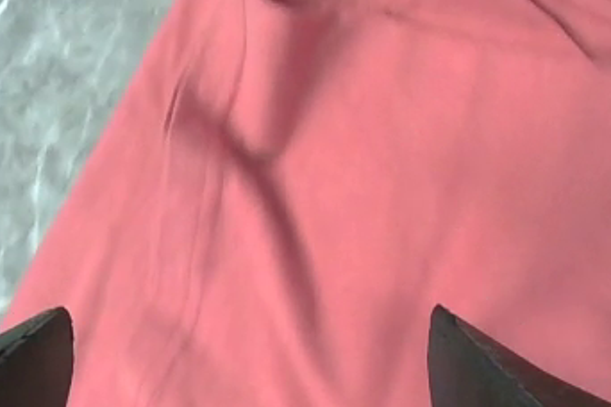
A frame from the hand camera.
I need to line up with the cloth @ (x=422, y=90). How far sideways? right: 5.4 centimetres
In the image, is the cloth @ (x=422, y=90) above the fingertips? yes
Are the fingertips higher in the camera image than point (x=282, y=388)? yes
